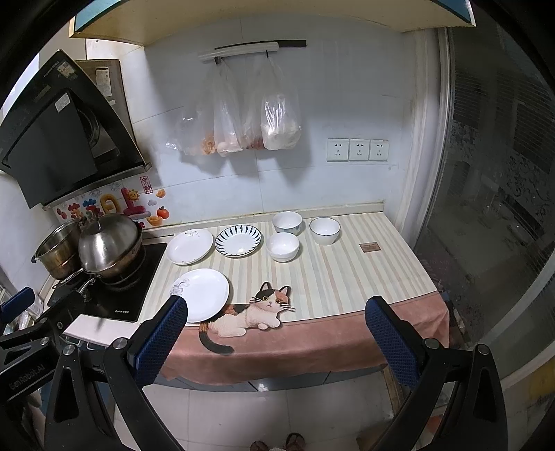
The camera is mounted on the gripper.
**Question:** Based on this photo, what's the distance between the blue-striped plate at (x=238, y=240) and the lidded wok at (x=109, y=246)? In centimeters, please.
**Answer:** 49.6 centimeters

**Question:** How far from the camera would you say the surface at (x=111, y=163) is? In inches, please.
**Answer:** 23.1 inches

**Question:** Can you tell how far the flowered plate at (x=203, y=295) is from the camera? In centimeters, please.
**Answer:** 63.2 centimeters

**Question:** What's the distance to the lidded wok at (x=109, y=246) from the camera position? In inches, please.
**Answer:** 22.1 inches

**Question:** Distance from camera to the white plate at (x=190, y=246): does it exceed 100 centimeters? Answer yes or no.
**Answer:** No

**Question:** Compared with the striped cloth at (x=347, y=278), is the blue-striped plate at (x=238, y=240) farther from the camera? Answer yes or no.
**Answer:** Yes

